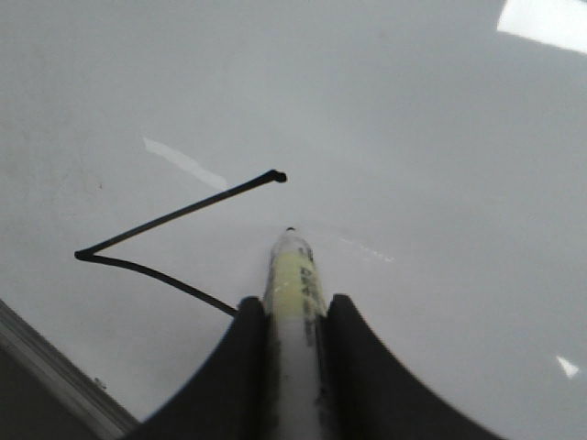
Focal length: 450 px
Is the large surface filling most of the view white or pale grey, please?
Yes, the large surface is a pale, whitish grey.
Guess how far the spot at [394, 52] is from the lens.
18.2 centimeters.
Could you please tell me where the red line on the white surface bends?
The line is actually black, and it bends sharply at its left end.
Does the black-tipped marker near [295, 275] lie beyond 20 centimeters of the camera? (yes/no)
No.
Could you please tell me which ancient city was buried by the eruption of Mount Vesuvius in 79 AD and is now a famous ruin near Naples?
Pompeii
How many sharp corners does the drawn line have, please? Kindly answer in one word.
One
